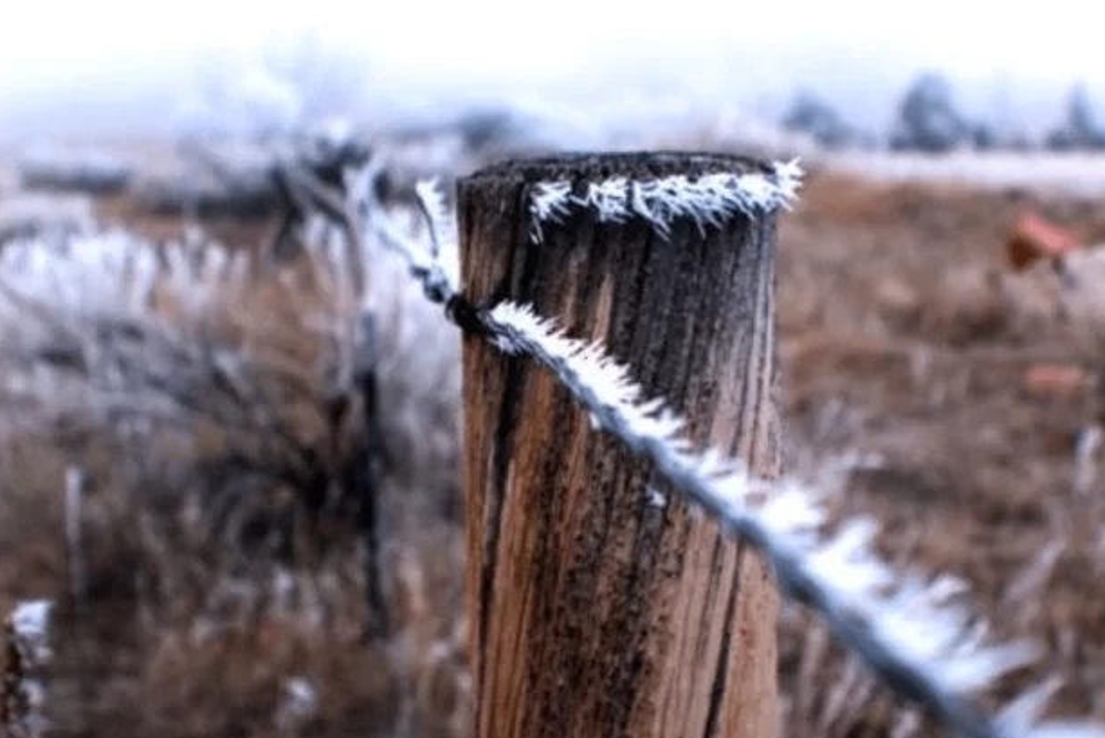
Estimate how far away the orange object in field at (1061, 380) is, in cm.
559.8
